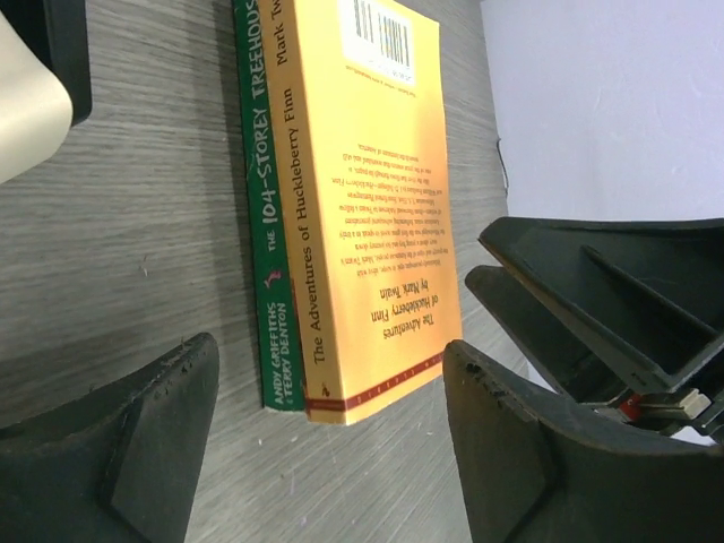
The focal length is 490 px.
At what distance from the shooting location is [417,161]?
9.14 inches

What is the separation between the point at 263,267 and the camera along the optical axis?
0.192 meters

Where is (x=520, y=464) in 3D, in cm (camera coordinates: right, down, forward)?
(2.7, 3.3, 8.4)

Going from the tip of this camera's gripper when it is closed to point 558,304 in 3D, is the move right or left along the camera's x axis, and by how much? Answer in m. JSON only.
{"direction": "right", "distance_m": 0.081}

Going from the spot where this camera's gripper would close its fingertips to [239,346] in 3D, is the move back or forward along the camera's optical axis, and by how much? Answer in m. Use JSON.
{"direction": "forward", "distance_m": 0.038}

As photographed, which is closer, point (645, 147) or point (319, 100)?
point (319, 100)

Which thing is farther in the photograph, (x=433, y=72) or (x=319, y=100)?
(x=433, y=72)

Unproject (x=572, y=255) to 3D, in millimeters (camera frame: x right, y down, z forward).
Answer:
(76, -6, 182)

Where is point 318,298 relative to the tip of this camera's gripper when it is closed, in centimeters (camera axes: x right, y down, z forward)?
(-0.4, -0.9, 2.4)

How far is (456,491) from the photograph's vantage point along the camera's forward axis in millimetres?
363

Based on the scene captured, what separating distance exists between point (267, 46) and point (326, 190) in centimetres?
5.8

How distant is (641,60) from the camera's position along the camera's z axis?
0.496 metres

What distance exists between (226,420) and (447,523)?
0.233 m

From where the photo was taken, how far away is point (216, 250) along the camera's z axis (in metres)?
0.181

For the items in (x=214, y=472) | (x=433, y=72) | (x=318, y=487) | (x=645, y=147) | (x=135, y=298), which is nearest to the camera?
(x=135, y=298)

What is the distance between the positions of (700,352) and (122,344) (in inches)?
7.02

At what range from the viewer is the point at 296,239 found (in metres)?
0.176

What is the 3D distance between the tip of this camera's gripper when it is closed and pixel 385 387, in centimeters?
5.5

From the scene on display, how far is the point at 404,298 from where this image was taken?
8.36 inches

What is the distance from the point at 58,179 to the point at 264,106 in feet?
0.273

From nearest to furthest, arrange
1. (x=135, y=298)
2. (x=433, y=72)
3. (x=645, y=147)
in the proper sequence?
(x=135, y=298) → (x=433, y=72) → (x=645, y=147)

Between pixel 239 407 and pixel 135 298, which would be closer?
pixel 135 298

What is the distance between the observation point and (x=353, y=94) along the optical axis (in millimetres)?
191

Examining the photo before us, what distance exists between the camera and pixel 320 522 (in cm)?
22.2

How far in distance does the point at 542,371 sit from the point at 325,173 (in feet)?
0.485

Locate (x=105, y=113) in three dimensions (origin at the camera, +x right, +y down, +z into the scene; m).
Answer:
(-0.079, -0.049, 0.145)

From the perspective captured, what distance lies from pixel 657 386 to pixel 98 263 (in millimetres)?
176
